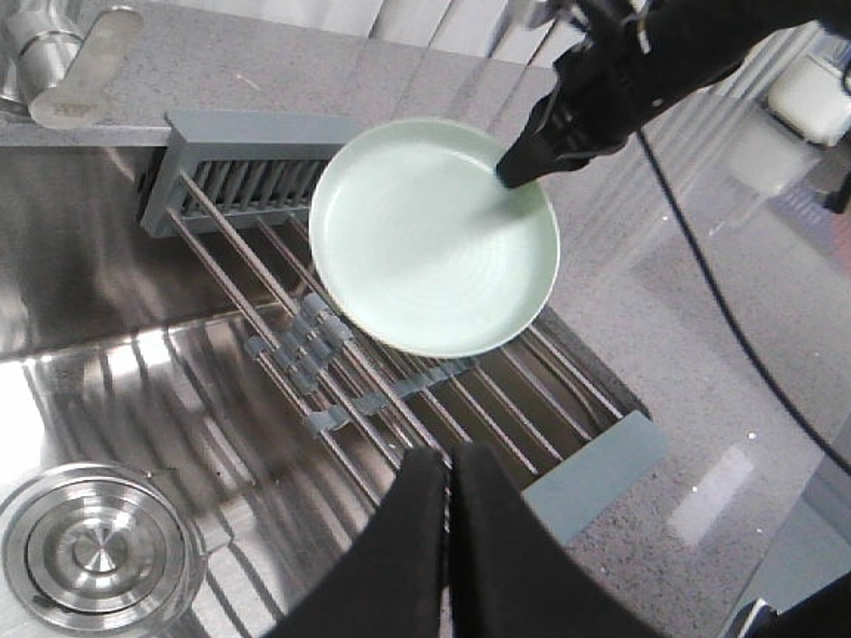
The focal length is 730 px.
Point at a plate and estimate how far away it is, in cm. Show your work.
Pixel: (436, 257)
Opposite edges: (343, 150), (522, 328)
Span in the image = √((522 − 343)² + (328 − 150)²) = 252 px
Physical span ≈ 16.9 cm
Distance = focal length × physical span ÷ span in the image = 730 × 16.9 ÷ 252 = 49.0 cm
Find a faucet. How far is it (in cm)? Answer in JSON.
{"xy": [52, 73], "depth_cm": 37.5}
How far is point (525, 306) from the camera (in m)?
0.48
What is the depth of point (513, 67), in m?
1.03
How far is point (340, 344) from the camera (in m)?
0.45
